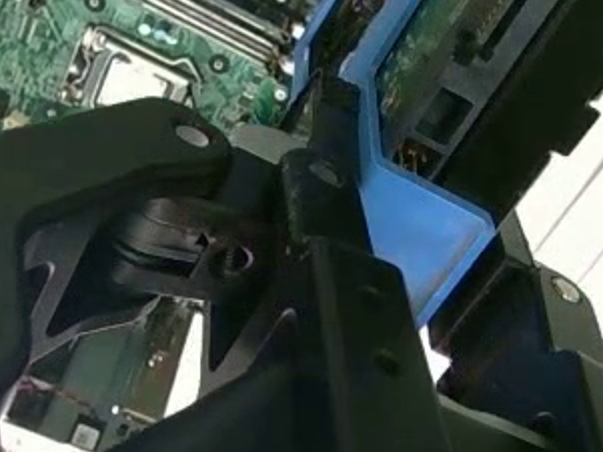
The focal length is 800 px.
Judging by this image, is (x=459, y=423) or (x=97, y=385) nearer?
(x=459, y=423)

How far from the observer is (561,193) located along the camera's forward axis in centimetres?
50.1

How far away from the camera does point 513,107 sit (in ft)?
0.402

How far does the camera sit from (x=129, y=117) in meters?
0.110

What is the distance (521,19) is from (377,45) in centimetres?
4.4

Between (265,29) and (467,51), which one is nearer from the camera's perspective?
(467,51)

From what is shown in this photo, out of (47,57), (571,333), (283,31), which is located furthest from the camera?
(47,57)

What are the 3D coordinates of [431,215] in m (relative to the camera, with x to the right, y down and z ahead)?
(0.021, -0.002, 0.124)

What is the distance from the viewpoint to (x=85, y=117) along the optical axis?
105 millimetres

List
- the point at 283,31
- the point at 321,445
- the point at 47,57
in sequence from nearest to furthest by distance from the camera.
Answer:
1. the point at 321,445
2. the point at 283,31
3. the point at 47,57

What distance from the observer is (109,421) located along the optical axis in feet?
1.395

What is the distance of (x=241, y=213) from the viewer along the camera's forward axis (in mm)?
117

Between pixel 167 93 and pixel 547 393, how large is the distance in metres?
0.385

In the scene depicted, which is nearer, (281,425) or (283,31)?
(281,425)

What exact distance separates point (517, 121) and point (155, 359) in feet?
1.290

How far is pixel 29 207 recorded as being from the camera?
0.087m

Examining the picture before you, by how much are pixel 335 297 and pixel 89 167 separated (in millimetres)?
34

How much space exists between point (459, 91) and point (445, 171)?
13 millimetres

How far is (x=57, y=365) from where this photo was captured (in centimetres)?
42.8

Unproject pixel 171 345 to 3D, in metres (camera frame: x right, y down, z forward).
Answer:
(-0.080, 0.073, 0.500)

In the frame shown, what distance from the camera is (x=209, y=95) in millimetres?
465

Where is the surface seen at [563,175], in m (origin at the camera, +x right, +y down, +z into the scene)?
(0.167, -0.033, 0.495)

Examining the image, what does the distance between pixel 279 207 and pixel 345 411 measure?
4.7cm
